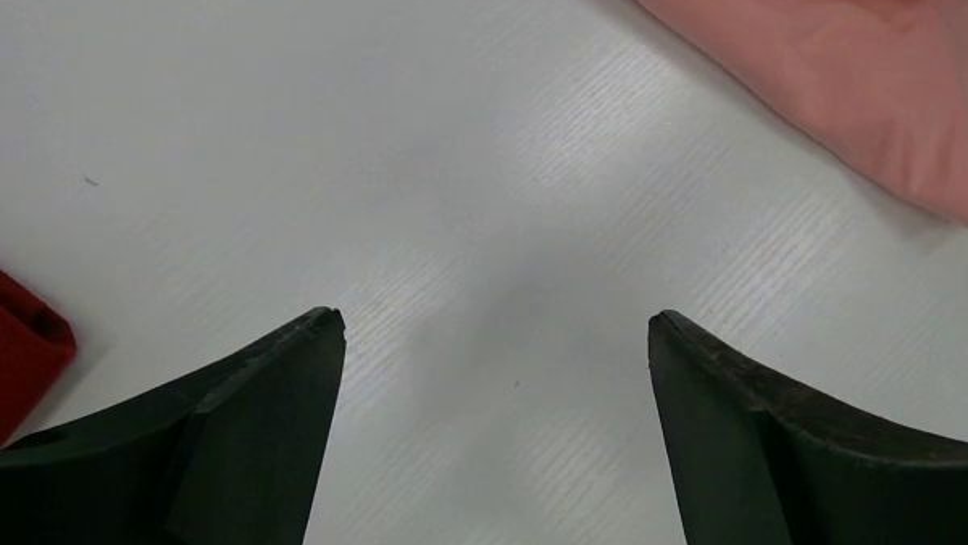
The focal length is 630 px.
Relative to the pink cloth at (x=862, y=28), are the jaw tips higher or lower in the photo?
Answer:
lower
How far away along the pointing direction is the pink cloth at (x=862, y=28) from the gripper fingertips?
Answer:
20.1 centimeters
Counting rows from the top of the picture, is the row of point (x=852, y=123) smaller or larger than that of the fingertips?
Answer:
smaller
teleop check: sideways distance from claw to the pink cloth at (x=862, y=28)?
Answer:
17.8 centimeters to the right
